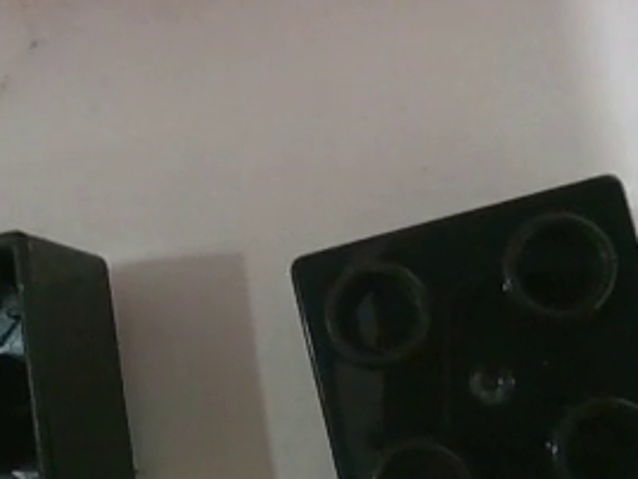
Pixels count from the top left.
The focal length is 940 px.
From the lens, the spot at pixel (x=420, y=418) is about 8 cm away.
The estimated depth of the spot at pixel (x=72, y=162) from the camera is 12 cm.
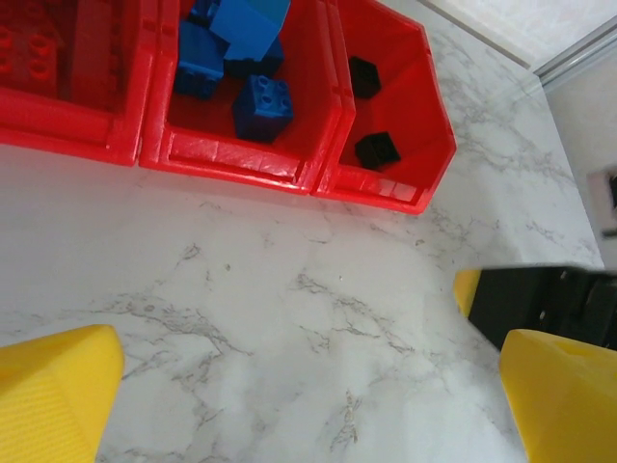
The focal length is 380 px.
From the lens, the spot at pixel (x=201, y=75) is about 27 cm away.
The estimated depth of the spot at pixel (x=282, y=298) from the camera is 28 cm.
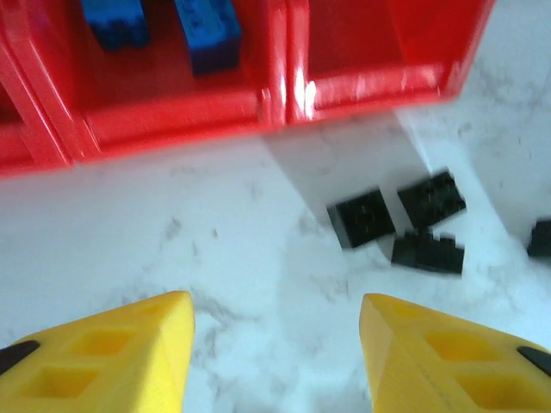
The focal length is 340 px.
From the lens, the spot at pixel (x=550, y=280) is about 25 cm away.
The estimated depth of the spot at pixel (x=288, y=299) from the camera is 22 cm.
